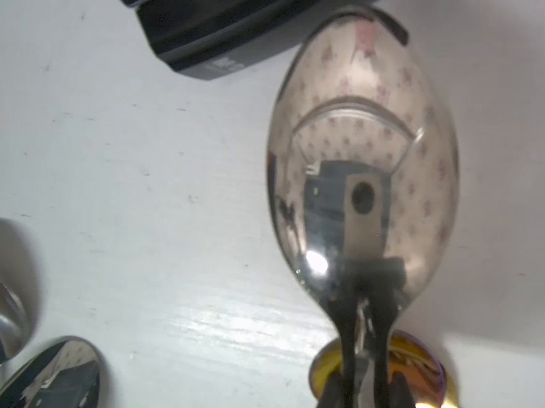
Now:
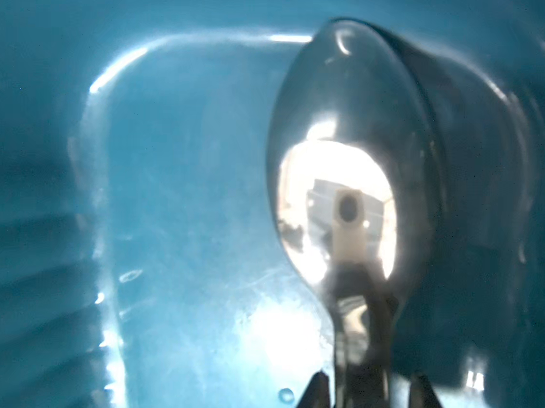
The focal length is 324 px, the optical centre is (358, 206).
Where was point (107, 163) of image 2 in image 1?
out of view
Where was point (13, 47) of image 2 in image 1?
out of view
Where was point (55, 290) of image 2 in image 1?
out of view
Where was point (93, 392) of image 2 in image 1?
out of view
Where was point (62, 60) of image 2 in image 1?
out of view
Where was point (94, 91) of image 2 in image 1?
out of view
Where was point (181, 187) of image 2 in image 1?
out of view
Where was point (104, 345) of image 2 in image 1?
out of view
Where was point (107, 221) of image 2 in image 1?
out of view
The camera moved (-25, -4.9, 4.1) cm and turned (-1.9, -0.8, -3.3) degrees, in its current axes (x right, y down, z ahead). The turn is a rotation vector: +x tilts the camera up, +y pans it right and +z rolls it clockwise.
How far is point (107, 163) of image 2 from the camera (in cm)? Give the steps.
In image 1: out of view, so can't triangulate
Depth ~ 9.9 cm
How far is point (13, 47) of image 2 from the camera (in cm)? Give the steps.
In image 1: out of view, so can't triangulate
Depth ~ 8.1 cm
